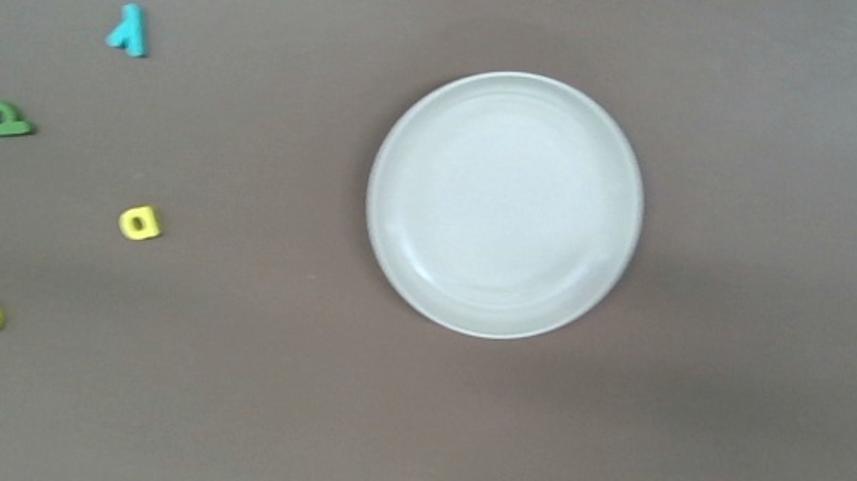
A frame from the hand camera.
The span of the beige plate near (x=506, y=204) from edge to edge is 20.3 centimeters.
